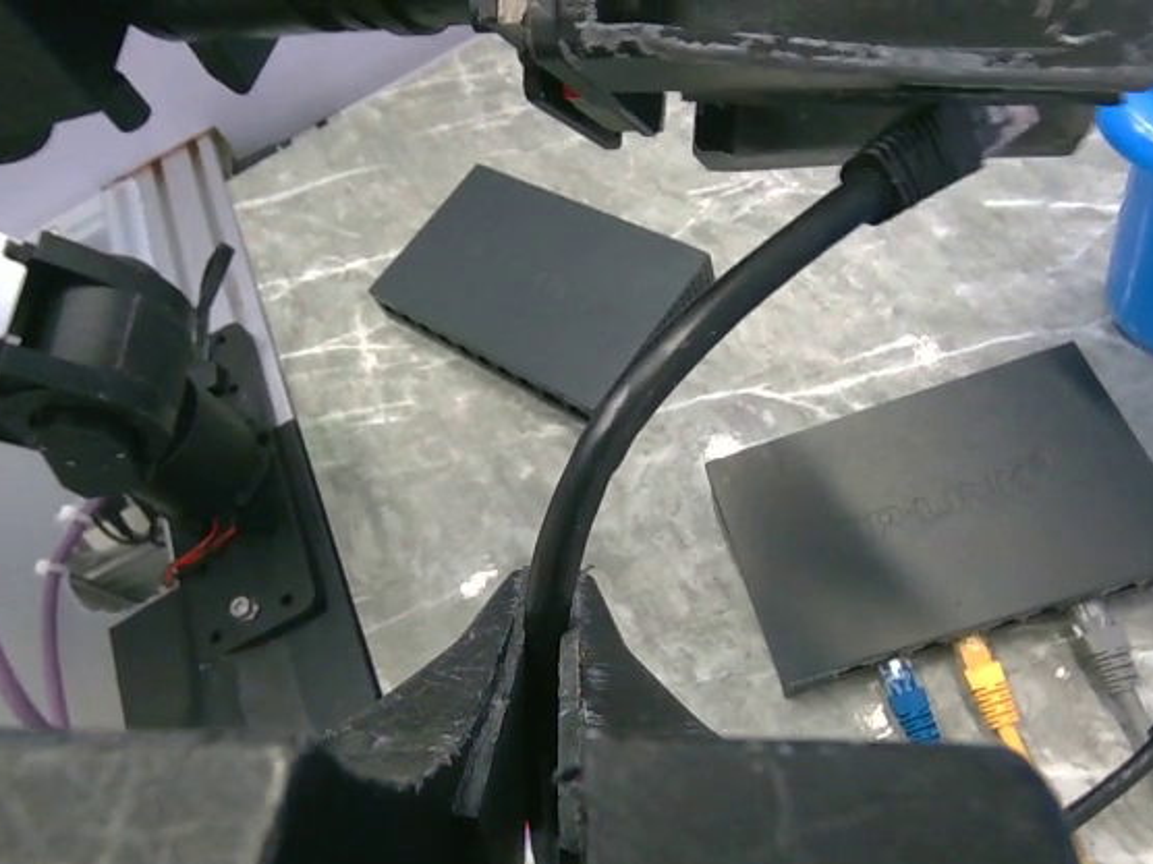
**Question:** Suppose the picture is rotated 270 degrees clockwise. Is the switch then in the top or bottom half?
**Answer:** Top.

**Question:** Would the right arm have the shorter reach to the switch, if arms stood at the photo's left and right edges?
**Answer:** Yes.

